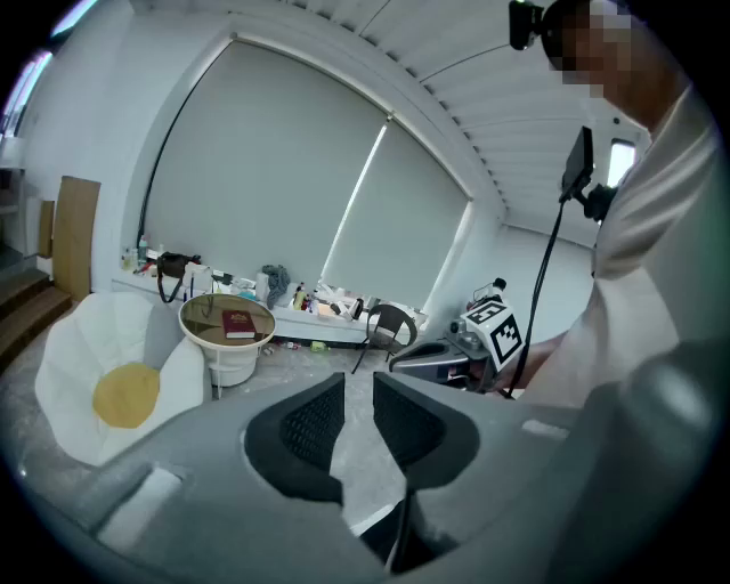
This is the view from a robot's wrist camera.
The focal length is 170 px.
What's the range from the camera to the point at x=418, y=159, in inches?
~67.2 in
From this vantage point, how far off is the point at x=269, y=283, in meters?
~1.355 m
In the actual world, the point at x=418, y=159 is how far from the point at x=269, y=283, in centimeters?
~211.0 cm
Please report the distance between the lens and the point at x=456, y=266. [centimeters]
~246.7 cm
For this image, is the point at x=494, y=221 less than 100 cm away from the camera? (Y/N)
N
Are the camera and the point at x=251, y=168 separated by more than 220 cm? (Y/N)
N
